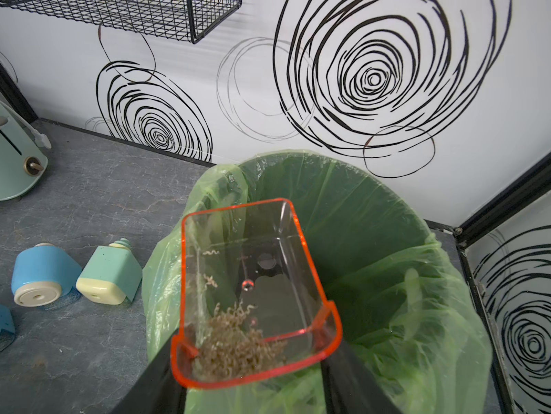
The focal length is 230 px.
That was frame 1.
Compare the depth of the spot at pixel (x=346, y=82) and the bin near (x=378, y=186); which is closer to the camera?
bin near (x=378, y=186)

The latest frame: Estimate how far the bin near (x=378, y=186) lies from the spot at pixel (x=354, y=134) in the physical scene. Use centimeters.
27.2

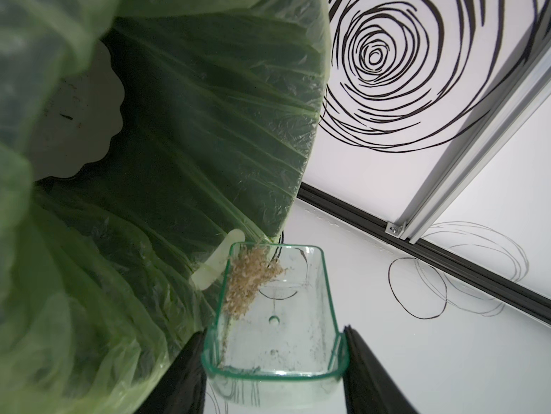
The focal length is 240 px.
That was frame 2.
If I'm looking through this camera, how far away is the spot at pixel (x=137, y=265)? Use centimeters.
16.8

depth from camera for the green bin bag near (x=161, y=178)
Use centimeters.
23.7

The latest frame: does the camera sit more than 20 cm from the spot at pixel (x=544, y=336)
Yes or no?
yes

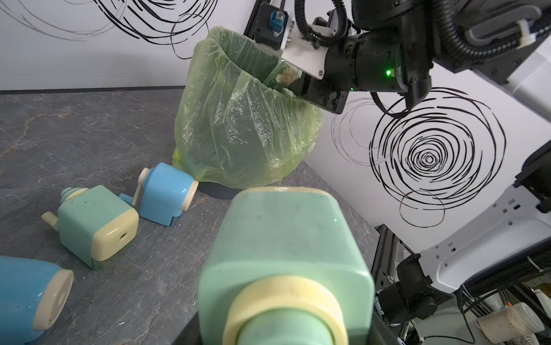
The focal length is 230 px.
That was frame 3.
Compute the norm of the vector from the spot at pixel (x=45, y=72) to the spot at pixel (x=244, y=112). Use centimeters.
43.5

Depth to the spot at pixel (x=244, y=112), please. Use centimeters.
31.6

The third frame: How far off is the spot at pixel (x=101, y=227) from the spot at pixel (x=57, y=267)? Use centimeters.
4.9

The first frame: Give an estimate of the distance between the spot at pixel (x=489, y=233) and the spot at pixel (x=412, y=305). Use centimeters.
47.8

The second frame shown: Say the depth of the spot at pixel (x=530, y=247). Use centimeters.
40.8

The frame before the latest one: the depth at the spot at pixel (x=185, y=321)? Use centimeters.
14.8

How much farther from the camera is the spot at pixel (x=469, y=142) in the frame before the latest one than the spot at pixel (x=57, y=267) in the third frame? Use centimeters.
12.0

